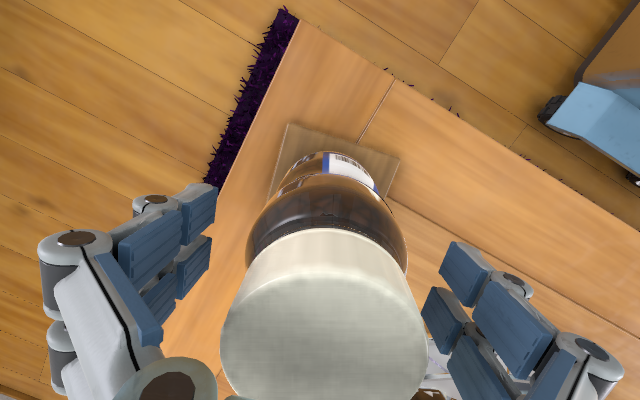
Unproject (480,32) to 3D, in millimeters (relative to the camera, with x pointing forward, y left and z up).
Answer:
(619, -360, 376)

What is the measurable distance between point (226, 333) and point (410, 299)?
0.055m

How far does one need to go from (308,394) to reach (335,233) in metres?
0.051

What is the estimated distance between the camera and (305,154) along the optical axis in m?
0.230

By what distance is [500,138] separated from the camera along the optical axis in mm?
689

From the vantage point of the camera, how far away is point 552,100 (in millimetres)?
608

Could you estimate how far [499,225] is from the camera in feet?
0.827

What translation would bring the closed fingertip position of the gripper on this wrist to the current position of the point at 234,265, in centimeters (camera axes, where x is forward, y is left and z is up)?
(12.8, 8.8, -3.6)

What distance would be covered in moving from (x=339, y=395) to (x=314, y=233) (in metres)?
0.052

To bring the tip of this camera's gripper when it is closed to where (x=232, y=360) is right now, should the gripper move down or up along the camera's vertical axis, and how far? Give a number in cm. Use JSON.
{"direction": "down", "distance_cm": 2.0}

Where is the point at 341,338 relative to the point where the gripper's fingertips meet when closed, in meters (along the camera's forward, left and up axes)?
(-0.066, -0.003, -0.011)

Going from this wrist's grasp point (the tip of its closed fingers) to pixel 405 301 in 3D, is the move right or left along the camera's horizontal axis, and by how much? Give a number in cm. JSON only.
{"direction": "right", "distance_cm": 2.0}

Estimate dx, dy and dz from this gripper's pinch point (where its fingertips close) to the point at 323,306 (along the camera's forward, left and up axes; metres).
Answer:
(-0.069, 0.002, -0.001)

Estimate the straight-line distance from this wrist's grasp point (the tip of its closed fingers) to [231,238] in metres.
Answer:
0.148

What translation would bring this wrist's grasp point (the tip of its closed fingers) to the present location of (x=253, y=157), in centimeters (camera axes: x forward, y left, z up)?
(9.4, 6.1, 6.6)

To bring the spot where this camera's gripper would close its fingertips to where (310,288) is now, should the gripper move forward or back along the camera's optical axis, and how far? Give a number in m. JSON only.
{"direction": "back", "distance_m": 0.071}

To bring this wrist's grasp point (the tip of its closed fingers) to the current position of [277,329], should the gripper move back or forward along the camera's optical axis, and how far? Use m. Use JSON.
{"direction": "back", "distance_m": 0.066}

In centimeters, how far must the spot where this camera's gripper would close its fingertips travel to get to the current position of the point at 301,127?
11.9

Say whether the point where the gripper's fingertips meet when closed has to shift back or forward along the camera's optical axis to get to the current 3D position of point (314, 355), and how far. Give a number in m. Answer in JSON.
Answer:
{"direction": "back", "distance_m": 0.064}

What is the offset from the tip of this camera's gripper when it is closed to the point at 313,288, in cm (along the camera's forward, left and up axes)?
(-7.1, 0.5, 0.5)
